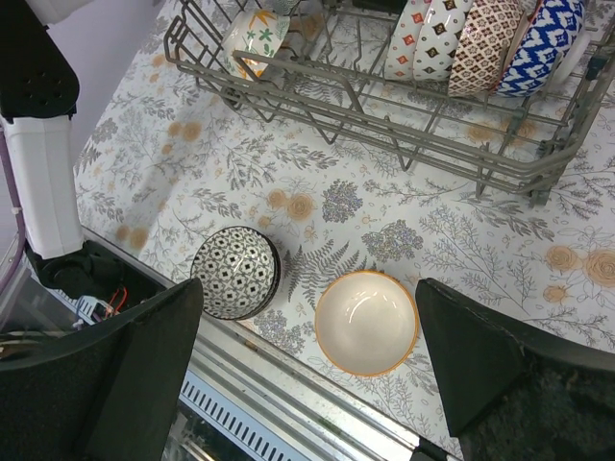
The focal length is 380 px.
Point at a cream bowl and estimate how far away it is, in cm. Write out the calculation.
Pixel: (366, 324)
Endpoints: (366, 271), (366, 376)
Size in pixels = 376 - 271 = 105 px
True size: about 11.0 cm
Distance = focal length * true size / size in pixels = 380 * 11.0 / 105 = 39.8 cm
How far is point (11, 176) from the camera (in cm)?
40.4
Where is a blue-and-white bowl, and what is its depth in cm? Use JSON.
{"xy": [553, 29], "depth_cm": 32.8}
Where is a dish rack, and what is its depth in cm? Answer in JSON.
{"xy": [511, 144], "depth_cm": 44.3}
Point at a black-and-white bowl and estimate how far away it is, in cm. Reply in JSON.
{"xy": [235, 264], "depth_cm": 46.3}
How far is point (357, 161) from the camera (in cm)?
51.4
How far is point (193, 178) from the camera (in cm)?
61.3
